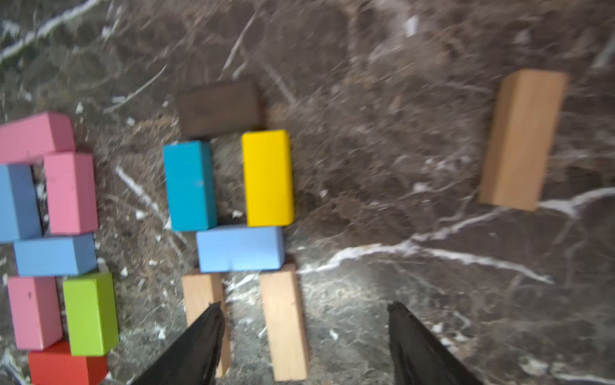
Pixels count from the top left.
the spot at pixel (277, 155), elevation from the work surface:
1.6 cm
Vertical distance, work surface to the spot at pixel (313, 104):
0.0 cm
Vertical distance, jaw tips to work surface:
6.8 cm
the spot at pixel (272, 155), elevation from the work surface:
1.6 cm
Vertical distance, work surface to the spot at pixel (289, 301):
1.5 cm
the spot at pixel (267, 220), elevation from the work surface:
1.5 cm
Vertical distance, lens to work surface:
15.8 cm
